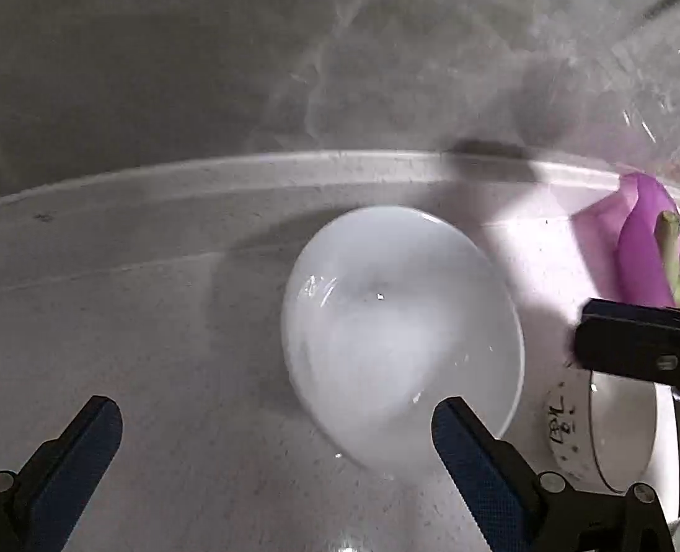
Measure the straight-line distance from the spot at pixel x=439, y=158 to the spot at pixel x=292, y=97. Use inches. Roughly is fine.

4 in

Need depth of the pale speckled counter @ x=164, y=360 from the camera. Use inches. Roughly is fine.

7 in

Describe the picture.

A gripper is over a pale speckled surface holding a white bowl, with a white cup with dark markings and a purple object at the right.

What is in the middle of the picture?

It is a glossy white bowl.

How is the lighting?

Dim and uneven, with some glare.

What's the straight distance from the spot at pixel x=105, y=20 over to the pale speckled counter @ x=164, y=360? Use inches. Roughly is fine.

6 in

